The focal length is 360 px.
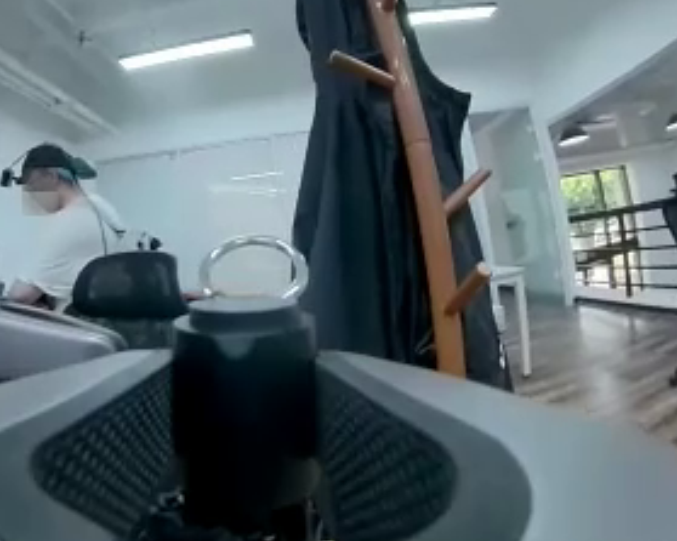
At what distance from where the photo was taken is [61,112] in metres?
2.780

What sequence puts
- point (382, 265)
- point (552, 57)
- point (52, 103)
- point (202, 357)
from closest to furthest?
point (202, 357) → point (382, 265) → point (52, 103) → point (552, 57)

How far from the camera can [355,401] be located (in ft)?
0.289

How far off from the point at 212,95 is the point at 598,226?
16.427 feet

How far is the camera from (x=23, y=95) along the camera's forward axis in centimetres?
246.8

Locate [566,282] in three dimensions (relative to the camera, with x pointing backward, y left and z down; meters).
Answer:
(-4.119, -2.611, 0.226)

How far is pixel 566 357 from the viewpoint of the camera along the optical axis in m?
2.767

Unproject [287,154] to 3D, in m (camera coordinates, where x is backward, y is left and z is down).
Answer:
(-3.699, 0.516, -1.217)

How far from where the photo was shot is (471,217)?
51.1 centimetres

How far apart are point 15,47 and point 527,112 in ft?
18.308

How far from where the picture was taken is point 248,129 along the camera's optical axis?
3696 mm

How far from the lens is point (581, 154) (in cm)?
442.8

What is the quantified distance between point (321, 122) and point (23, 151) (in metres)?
3.705

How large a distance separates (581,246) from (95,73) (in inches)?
242.99

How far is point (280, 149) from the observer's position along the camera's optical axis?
3693 millimetres

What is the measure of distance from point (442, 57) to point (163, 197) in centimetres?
364.8

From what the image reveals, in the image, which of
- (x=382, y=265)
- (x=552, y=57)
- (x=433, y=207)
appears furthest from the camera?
(x=552, y=57)

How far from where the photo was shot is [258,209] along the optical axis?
3.670 m

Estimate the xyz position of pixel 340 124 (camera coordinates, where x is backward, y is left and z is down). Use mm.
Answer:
(-492, -8, -203)

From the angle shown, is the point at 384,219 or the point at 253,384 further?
the point at 384,219

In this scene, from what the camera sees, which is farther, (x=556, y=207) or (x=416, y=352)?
(x=556, y=207)

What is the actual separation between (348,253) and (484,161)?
449.2cm

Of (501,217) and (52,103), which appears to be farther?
(501,217)
